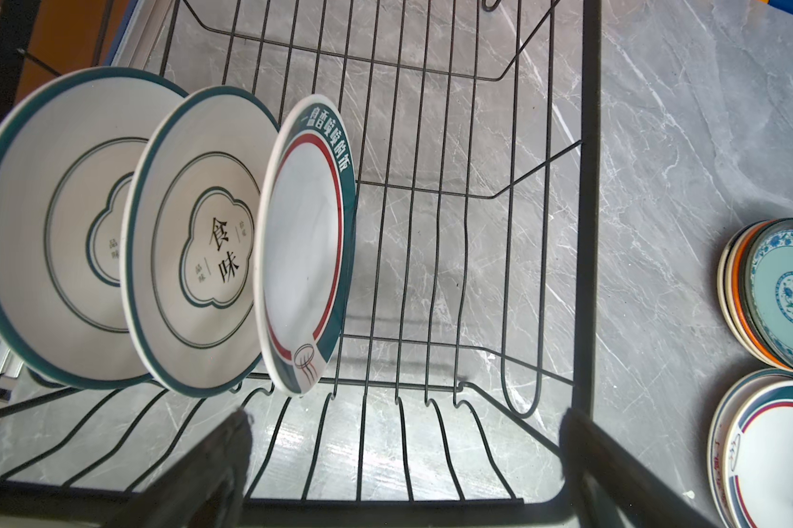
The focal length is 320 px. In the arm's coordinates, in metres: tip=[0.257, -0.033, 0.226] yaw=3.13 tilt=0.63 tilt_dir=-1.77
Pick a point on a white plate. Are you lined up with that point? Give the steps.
White plate: pixel (306, 215)
Going straight down, the gripper lands at: (372, 341)
Error right in the picture ~ -0.049 m
Error up in the picture ~ 0.088 m
Picture right, in the arm's axes = (cos(yaw), sin(yaw)) = (cos(3.13), sin(3.13)) = (-1.000, 0.012)
Picture up, in the arm's axes = (-sin(yaw), cos(yaw)) = (-0.012, -1.000)
Move = error right * picture right + error up * picture up = -0.049 * (-1.000, 0.012) + 0.088 * (-0.012, -1.000) = (0.048, -0.089) m
New position = tip + move = (0.257, -0.033) + (0.048, -0.089) = (0.305, -0.122) m
Distance to move = sqrt(0.048**2 + (-0.089)**2) = 0.101 m
Lined up (within 0.02 m)? 0.101 >= 0.02, so no
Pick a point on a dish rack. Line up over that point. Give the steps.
Dish rack: pixel (467, 194)
Going straight down, the gripper lands at: (372, 341)
Error right in the picture ~ 0.095 m
Error up in the picture ~ 0.137 m
Picture right, in the arm's axes = (cos(yaw), sin(yaw)) = (cos(3.13), sin(3.13)) = (-1.000, 0.012)
Picture up, in the arm's axes = (-sin(yaw), cos(yaw)) = (-0.012, -1.000)
Move = error right * picture right + error up * picture up = 0.095 * (-1.000, 0.012) + 0.137 * (-0.012, -1.000) = (-0.097, -0.136) m
New position = tip + move = (0.257, -0.033) + (-0.097, -0.136) = (0.160, -0.169) m
Distance to move = sqrt((-0.097)**2 + (-0.136)**2) = 0.167 m
Lined up already (within 0.02 m)? 0.167 >= 0.02, so no
